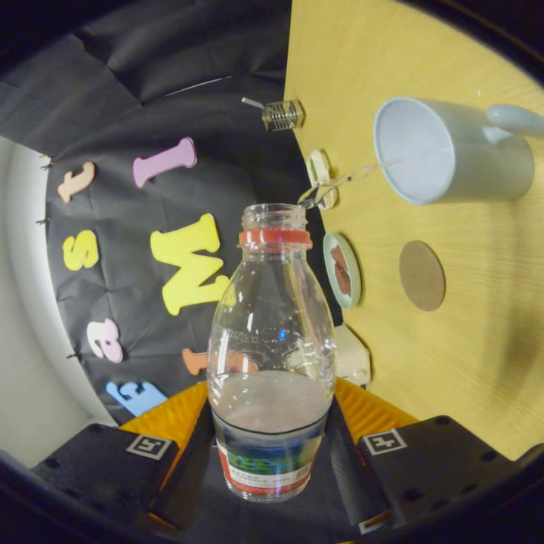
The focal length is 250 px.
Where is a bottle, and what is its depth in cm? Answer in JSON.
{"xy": [270, 340], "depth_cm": 9.2}
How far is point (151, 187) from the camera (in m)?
0.830
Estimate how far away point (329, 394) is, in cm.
9.9
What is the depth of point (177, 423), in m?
0.087
